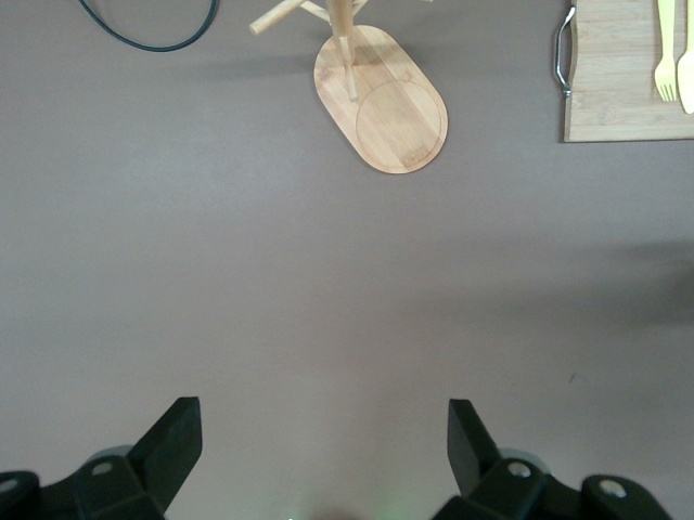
Compute the depth of the point at column 40, row 333 in camera coordinates.
1) 35.3cm 2) 233.4cm 3) 66.3cm 4) 124.4cm
=> 3)
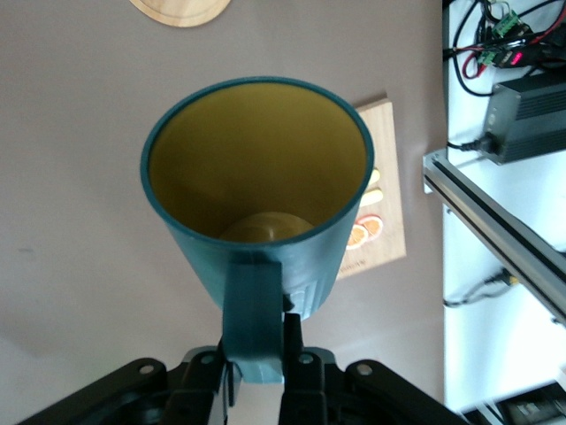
Compute the depth of the point at column 293, row 120 in camera coordinates.
1) 14.4cm 2) 7.7cm 3) 4.1cm 4) 26.9cm
=> 1)
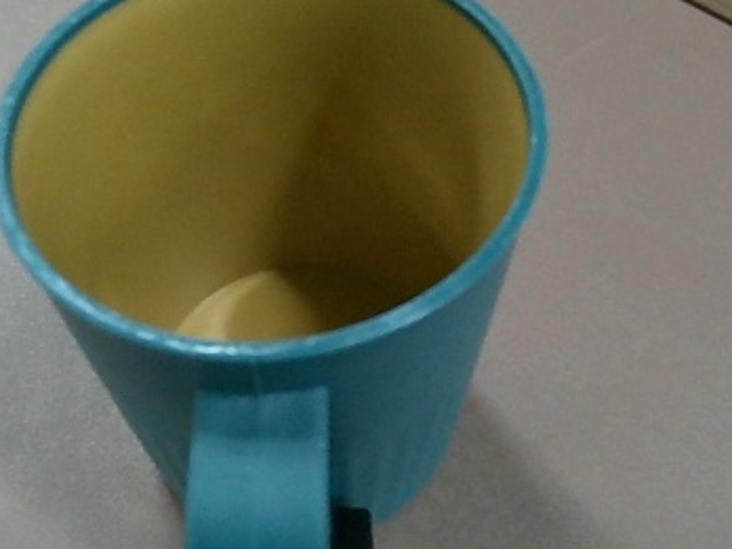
Compute the depth of the point at column 726, row 398 in camera coordinates.
1) 20.4cm 2) 87.6cm 3) 42.3cm 4) 9.9cm
=> 1)
